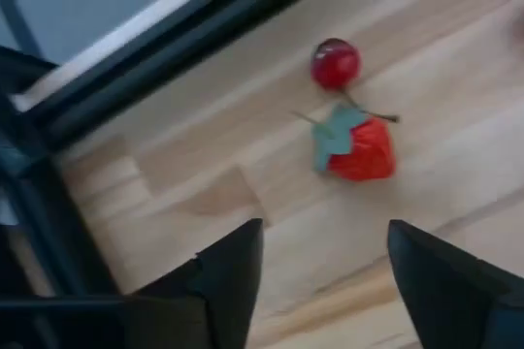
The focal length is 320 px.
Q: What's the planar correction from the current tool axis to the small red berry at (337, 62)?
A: right: 8 mm, then up: 56 mm
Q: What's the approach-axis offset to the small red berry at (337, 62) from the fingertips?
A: 57 mm
